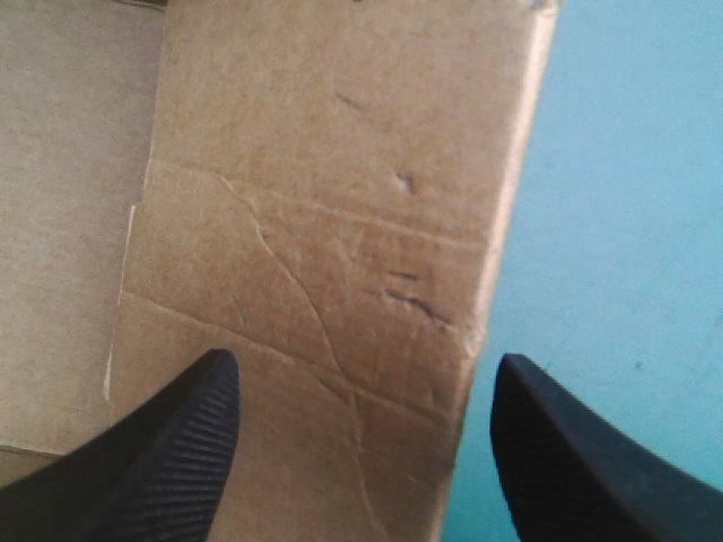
Question: Please determine how far apart the spot at pixel (318, 399) and the spot at pixel (409, 102) are. I need it in centimetres.
Answer: 6.6 cm

Question: What's the depth of the spot at pixel (18, 347) in this frame in centimetres?
Answer: 21.5 cm

Question: Which sits further from the lens, the spot at pixel (575, 146) or the spot at pixel (409, 102)?
Answer: the spot at pixel (575, 146)

Question: For the spot at pixel (578, 299) and the spot at pixel (384, 181), which is farther from the camera?
Answer: the spot at pixel (578, 299)

